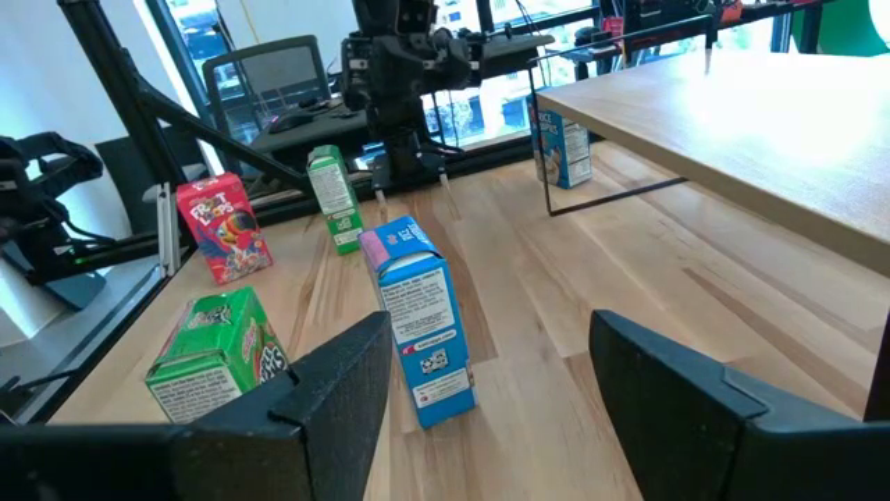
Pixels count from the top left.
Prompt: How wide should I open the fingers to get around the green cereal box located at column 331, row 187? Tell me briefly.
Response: I'd estimate 42 mm.

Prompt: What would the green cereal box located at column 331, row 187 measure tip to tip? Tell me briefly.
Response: Looks like 136 mm.

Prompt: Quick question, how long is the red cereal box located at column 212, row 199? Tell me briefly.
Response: Roughly 129 mm at its longest.

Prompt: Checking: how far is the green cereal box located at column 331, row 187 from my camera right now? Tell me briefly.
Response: Estimated at 542 mm.

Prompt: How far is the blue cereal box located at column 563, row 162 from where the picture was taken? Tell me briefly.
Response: About 587 mm.

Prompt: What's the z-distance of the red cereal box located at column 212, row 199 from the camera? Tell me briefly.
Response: The camera is 545 mm from the red cereal box located at column 212, row 199.

